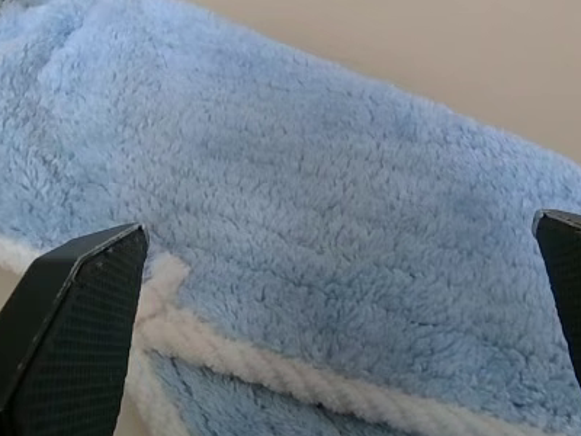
Query: What's the camera's distance to the surface at (535, 176)?
(A) 6 centimetres (B) 15 centimetres (C) 10 centimetres (D) 24 centimetres
Result: (B)
Query: Checking: how far is the surface at (37, 61) from my camera right now?
(A) 19 centimetres (B) 5 centimetres (C) 10 centimetres
Result: (A)
Query: Tell me if the surface at (365, 412) is beyond 6 centimetres from the camera.
(A) No (B) Yes
Result: (B)
Query: What is the depth separation between the surface at (574, 350) and the surface at (365, 218), the farther of the two?
(A) 2 centimetres (B) 6 centimetres (C) 4 centimetres (D) 1 centimetre
Result: (B)
Query: What's the range from the camera to the surface at (282, 182)?
(A) 34 centimetres (B) 16 centimetres
Result: (B)
Query: distance camera the surface at (163, 90)
(A) 18 centimetres (B) 4 centimetres (C) 11 centimetres (D) 7 centimetres
Result: (A)
Query: Compute the norm of the vector from the surface at (365, 412) to the surface at (535, 176).
(A) 15 centimetres (B) 8 centimetres (C) 4 centimetres (D) 2 centimetres
Result: (B)
